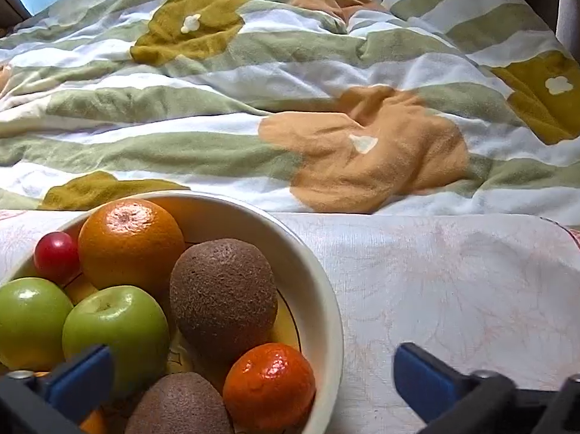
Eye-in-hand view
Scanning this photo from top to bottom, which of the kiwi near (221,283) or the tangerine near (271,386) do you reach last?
The tangerine
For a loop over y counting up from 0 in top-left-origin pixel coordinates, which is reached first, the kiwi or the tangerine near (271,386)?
The kiwi
